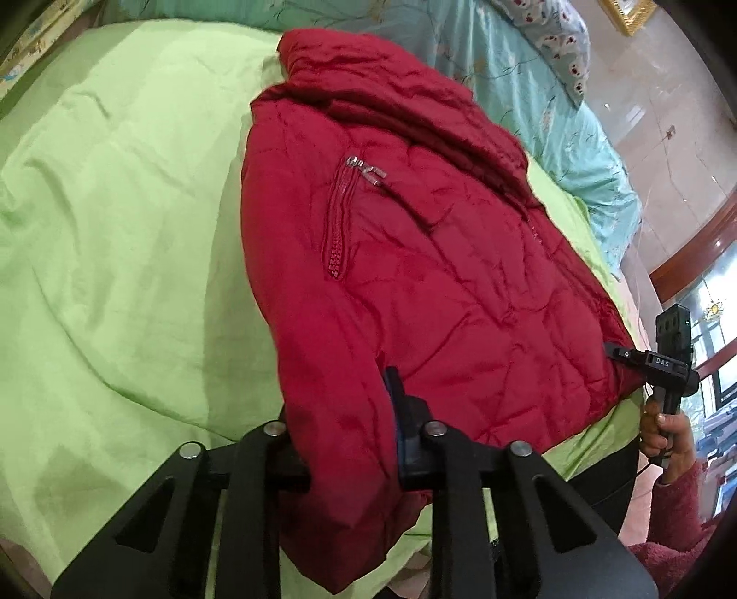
is the light green bedsheet seen at (x=115, y=231) further away than 290 mm from cam
Format: JSON

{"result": false}

Looking at this photo, what's the depth of the surface at (x=393, y=384)? Use mm. No need to be exact. Format: JSON

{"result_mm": 102}

Compared with the red padded jacket seen at (x=415, y=277), is the surface at (x=438, y=387) farther from the camera? Format: JSON

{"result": false}

300 mm — is the surface at (x=587, y=250) closer than that to the camera? Format: JSON

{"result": false}

How far from the camera would you say the surface at (x=306, y=102) is? Use mm. No need to be exact. Format: JSON

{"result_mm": 240}

Between the red padded jacket seen at (x=415, y=277) and the light green bedsheet seen at (x=115, y=231), what's the distance? Use mm. No need to be exact. Format: JSON

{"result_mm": 200}

Which is the more faraway one, the surface at (x=491, y=414) or the surface at (x=478, y=183)? Format: JSON

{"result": "surface at (x=478, y=183)"}

Checking: how far is the surface at (x=424, y=226) from my camera right now? Use mm. No need to be exact. Format: JSON

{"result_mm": 217}

